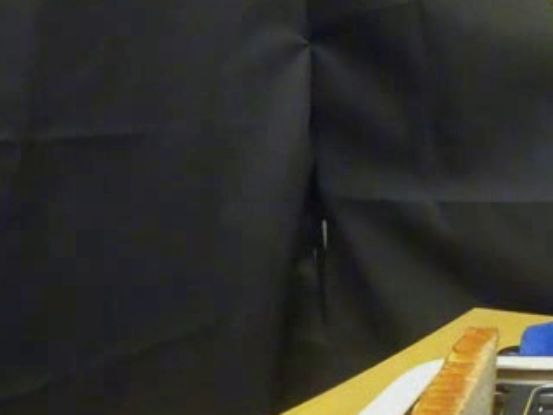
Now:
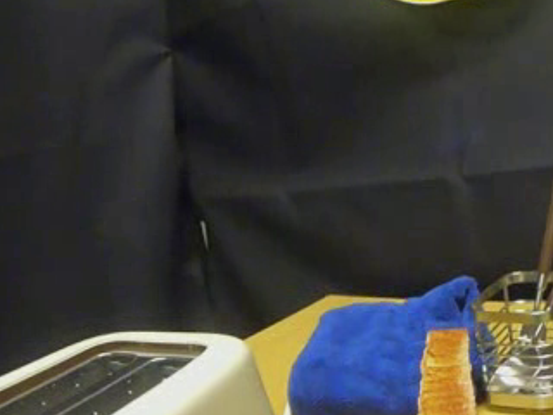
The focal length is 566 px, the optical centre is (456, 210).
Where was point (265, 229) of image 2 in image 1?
[404, 236]
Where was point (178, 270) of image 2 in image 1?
[293, 270]
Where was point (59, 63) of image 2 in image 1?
[197, 43]
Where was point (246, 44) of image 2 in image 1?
[403, 45]
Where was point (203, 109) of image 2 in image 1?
[343, 107]
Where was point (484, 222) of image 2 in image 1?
out of view
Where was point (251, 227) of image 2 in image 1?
[388, 233]
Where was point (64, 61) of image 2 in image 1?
[202, 41]
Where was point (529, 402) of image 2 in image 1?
out of view
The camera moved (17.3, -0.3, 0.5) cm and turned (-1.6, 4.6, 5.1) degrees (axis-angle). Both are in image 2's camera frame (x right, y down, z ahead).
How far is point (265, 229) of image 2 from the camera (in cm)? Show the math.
Same point in image 1: (404, 236)
Lens distortion: too large to triangulate
Depth ≈ 95.5 cm
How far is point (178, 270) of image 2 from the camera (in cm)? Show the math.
Same point in image 1: (293, 270)
Lens distortion: too large to triangulate
Depth ≈ 100.5 cm
